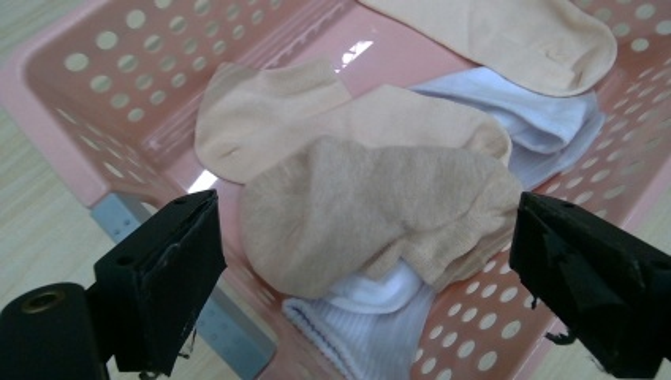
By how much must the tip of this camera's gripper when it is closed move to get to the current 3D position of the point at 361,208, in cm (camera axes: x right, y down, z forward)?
(0.4, 0.2, 6.0)

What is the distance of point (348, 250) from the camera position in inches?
6.49

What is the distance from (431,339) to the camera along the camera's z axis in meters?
0.17

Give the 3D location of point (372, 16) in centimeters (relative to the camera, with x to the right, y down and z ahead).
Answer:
(2.6, -12.0, 23.7)

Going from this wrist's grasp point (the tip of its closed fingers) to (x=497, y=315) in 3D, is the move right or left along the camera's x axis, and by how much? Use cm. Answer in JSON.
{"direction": "right", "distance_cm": 5.9}

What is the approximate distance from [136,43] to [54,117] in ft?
0.18

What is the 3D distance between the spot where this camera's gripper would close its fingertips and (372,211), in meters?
0.06

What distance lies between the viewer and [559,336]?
0.12m

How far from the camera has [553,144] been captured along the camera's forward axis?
188 mm

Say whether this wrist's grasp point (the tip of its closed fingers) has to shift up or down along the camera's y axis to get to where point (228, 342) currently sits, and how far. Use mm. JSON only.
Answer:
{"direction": "down", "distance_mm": 42}

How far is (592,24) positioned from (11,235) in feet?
1.26

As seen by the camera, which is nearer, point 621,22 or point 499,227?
point 499,227

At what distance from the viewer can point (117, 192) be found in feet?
0.40

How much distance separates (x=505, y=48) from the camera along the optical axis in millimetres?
231

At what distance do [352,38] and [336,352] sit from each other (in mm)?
192

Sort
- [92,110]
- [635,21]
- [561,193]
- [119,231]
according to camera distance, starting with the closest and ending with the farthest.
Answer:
[119,231], [92,110], [561,193], [635,21]

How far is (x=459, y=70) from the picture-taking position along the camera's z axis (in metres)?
0.23

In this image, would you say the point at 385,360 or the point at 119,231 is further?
the point at 385,360

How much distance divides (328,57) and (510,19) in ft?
0.43

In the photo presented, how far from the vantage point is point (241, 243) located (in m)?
0.20

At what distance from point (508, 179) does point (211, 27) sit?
178 mm

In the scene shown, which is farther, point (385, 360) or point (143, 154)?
point (143, 154)

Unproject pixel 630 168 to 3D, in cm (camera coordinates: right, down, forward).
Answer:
(13.1, -1.0, 15.1)

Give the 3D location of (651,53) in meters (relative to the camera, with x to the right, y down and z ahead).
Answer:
(0.203, -0.088, 0.220)

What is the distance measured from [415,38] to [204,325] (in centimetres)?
21.6

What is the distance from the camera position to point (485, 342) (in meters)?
0.14

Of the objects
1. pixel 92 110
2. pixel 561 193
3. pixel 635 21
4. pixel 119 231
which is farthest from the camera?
pixel 635 21
